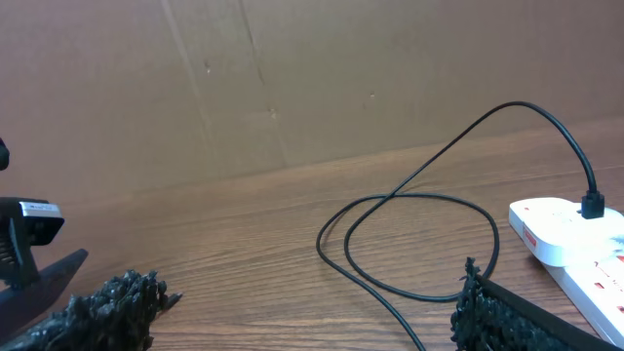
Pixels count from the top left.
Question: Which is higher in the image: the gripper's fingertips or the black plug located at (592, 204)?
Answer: The black plug located at (592, 204)

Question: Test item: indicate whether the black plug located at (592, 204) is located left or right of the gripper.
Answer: Right

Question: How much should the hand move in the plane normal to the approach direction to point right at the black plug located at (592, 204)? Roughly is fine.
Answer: Right by 0.23 m and down by 0.06 m

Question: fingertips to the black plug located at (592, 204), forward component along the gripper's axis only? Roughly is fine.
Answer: 0.15 m

